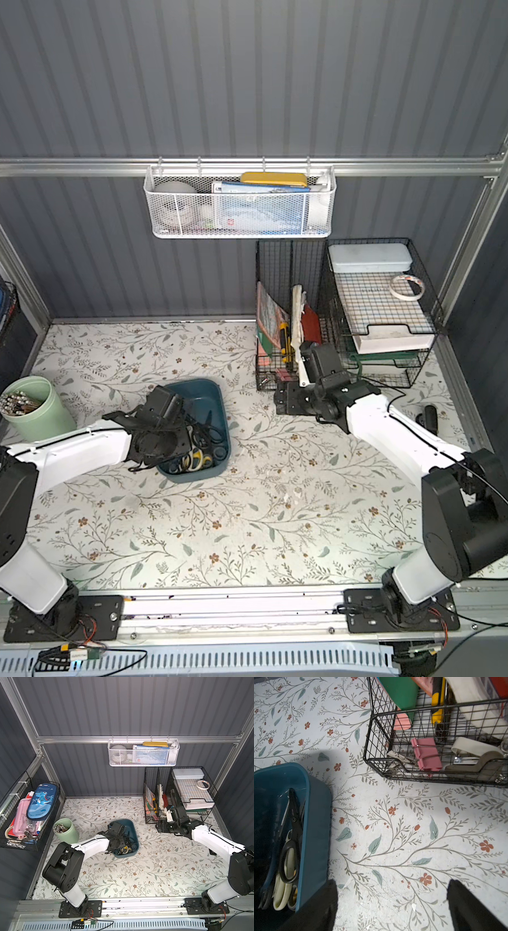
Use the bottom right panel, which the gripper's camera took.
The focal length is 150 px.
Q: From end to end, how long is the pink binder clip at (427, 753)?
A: It measures roughly 50 mm.
